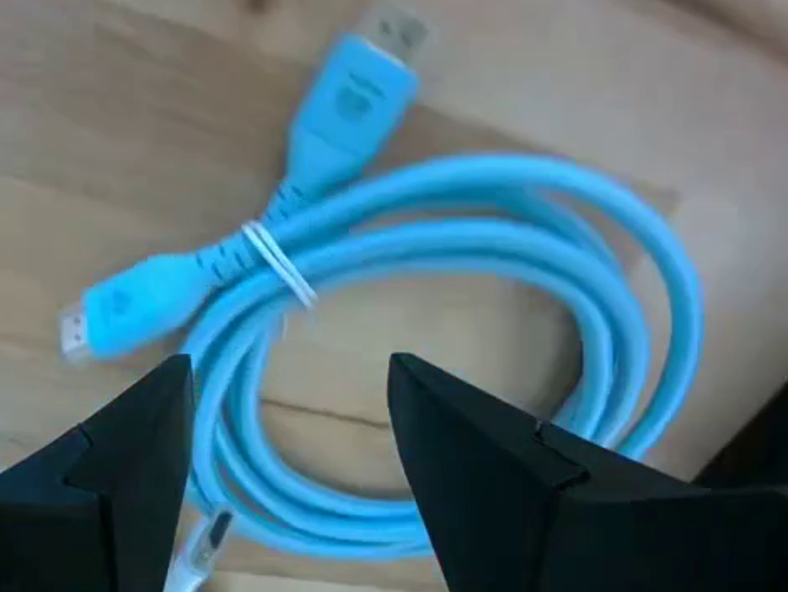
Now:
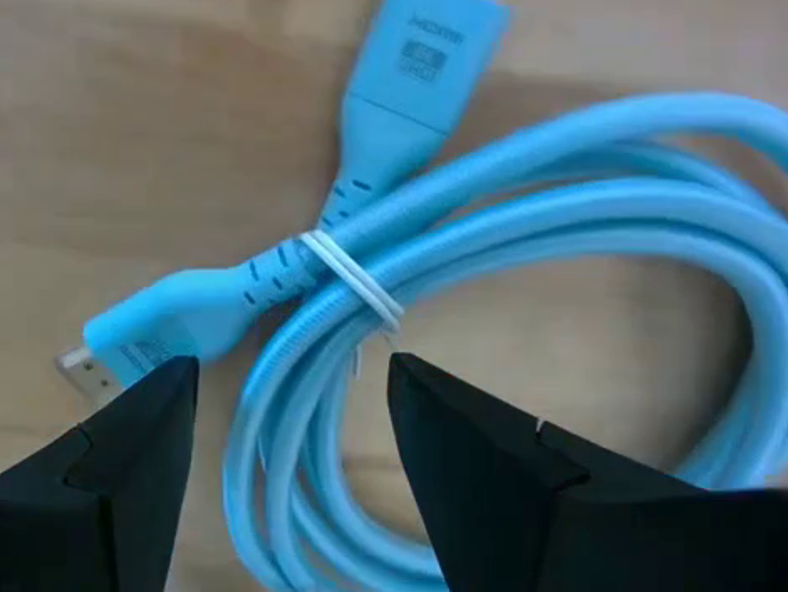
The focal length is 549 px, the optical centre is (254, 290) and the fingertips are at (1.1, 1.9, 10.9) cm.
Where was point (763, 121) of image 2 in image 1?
[604, 191]
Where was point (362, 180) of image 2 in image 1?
[298, 187]
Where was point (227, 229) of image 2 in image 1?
[191, 200]
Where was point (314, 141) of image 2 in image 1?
[272, 140]
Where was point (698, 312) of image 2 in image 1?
[545, 327]
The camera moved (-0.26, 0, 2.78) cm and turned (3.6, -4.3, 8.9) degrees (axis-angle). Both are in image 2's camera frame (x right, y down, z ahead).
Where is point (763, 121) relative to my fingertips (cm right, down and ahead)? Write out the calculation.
Same point in image 1: (604, 191)
Lens distortion: small
Without the rotation = (604, 191) rotated by (-3.6, 4.3, -8.9) degrees = (642, 164)
Shift in x = 642 - 763 = -121 px
Pixels from centre = 642 - 254 = 388 px
Depth = (focal length × move right - pixels from centre × move ahead) / shift = (549 × (-0.26) - 388 × 2.78) / (-121) = (-142.74 - 1078.64) / (-121) = -1221.38 / (-121) = 10.1 cm
Right of the camera = (x - centre x) × depth / focal length = (763 - 254) × 10.1 / 549 = 9.4 cm
Down from the camera = (y - centre y) × depth / focal length = (121 - 290) × 10.1 / 549 = -3.1 cm
Offset = (right, down, depth) - fingertips = (9.4, -3.1, 10.1) - (1.1, 1.9, 10.9) = (8.3, -5.0, -0.8) cm
Between the fingers? no
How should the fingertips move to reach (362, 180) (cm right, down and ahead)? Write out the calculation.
Same point in image 1: (298, 187)
Lens distortion: small
Without the rotation = (298, 187) rotated by (-3.6, 4.3, -8.9) degrees = (325, 213)
Shift in x = 325 - 362 = -37 px
Pixels from centre = 325 - 254 = 71 px
Depth = (focal length × move right - pixels from centre × move ahead) / shift = (549 × (-0.26) - 71 × 2.78) / (-37) = (-142.74 - 197.38) / (-37) = -340.12 / (-37) = 9.2 cm
Right of the camera = (x - centre x) × depth / focal length = (362 - 254) × 9.2 / 549 = 1.8 cm
Down from the camera = (y - centre y) × depth / focal length = (180 - 290) × 9.2 / 549 = -1.8 cm
Offset = (right, down, depth) - fingertips = (1.8, -1.8, 9.2) - (1.1, 1.9, 10.9) = (0.7, -3.7, -1.7) cm
Between the fingers? no
